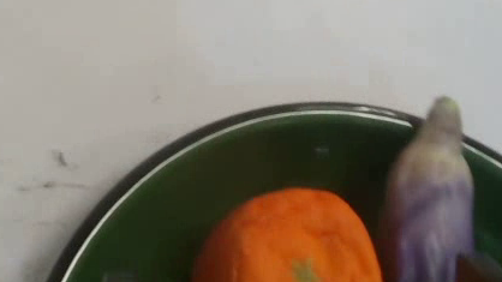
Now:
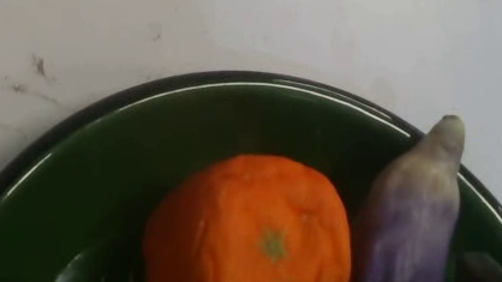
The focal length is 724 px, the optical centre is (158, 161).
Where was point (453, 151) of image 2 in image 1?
[452, 132]
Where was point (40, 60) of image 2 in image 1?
[59, 154]
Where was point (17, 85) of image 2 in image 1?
[46, 183]
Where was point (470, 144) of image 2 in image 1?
[478, 103]
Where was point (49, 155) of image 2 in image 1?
[87, 246]
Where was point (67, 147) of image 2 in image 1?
[101, 233]
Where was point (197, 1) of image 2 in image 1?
[184, 52]
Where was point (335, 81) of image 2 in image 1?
[332, 83]
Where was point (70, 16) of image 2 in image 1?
[74, 104]
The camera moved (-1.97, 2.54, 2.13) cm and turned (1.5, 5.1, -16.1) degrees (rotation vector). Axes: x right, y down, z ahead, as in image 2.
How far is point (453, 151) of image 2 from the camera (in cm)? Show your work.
Same point in image 1: (452, 132)
Lens distortion: small
With the camera's turn undone = (452, 132) rotated by (-1.5, -5.1, 16.1) degrees = (374, 223)
Disparity in x = 374 − 453 = -79 px
Pixels from centre = 374 − 158 = 216 px
Depth = (focal length × move right − pixels from centre × move ahead) ÷ disparity = (724 × (-1.97) − 216 × 2.13) ÷ (-79) = (-1426.28 − 460.08) ÷ (-79) = -1886.36 ÷ (-79) = 23.9 cm
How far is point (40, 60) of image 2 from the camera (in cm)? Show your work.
Same point in image 1: (59, 154)
Lens distortion: small
With the camera's turn undone = (59, 154) rotated by (-1.5, -5.1, 16.1) degrees = (-3, 136)
Disparity in y = 136 − 60 = 76 px
Pixels from centre = 136 − 161 = -25 px
Depth = (focal length × move down − pixels from centre × move ahead) ÷ disparity = (724 × 2.54 − (-25) × 2.13) ÷ 76 = (1838.96 − (-53.25)) ÷ 76 = 1892.21 ÷ 76 = 24.9 cm
